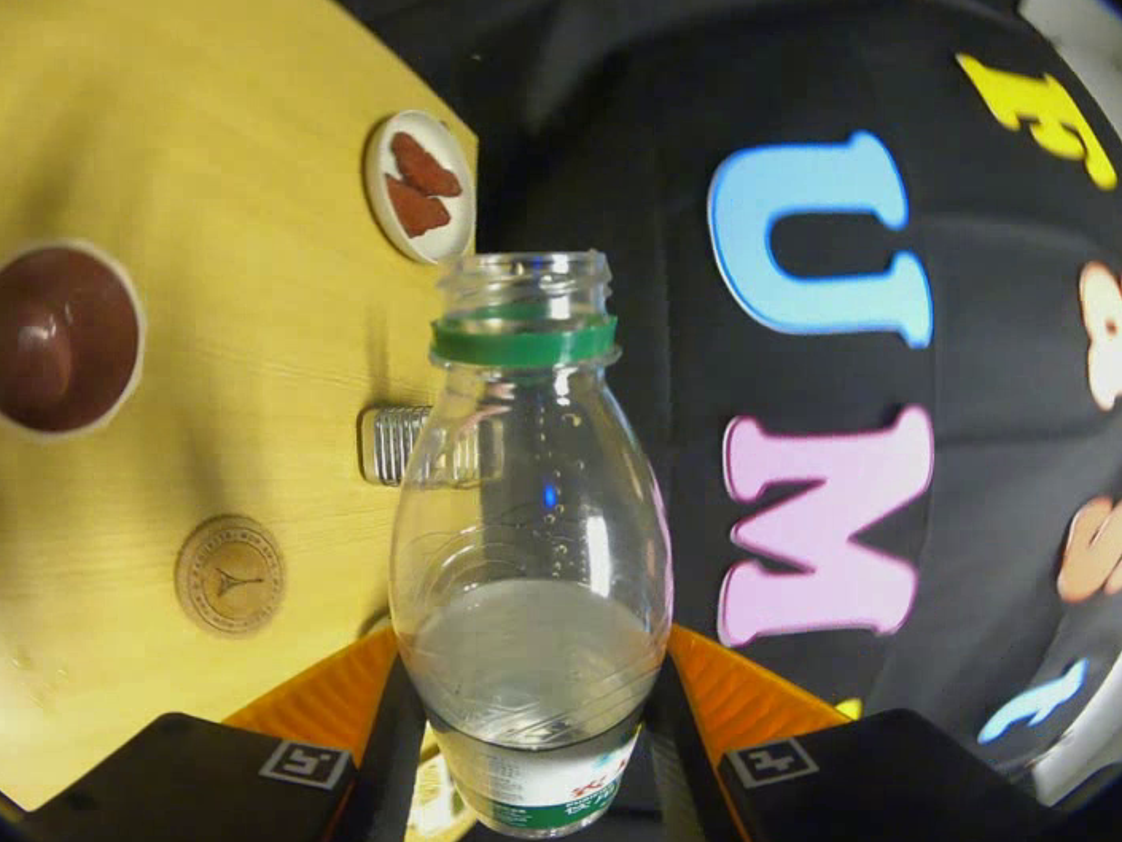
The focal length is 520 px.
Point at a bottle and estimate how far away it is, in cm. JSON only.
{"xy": [530, 527], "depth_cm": 9.2}
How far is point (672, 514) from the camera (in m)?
0.651
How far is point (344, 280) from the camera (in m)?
0.459
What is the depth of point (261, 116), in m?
0.336
